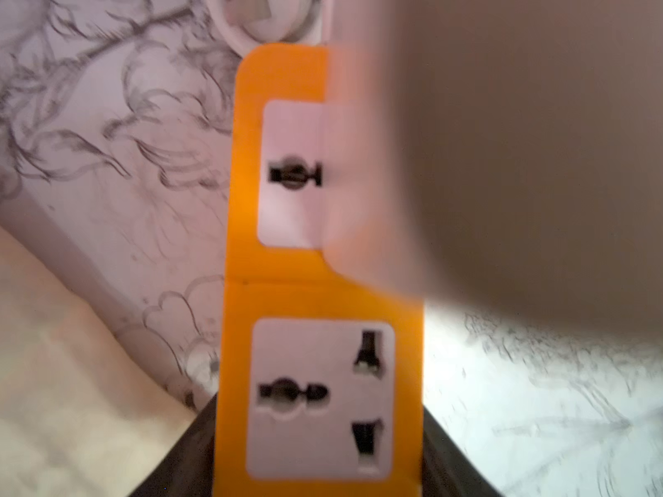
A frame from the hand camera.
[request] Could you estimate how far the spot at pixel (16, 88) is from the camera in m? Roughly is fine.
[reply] 0.10 m
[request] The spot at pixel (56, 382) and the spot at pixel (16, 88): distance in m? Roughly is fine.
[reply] 0.11 m
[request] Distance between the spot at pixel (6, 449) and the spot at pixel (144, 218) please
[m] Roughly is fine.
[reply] 0.10 m
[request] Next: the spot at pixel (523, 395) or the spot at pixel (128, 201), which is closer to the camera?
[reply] the spot at pixel (128, 201)
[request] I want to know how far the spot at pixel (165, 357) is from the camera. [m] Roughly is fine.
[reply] 0.12 m
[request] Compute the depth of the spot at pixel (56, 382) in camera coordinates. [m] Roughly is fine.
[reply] 0.11 m
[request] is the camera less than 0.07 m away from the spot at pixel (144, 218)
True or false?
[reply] false
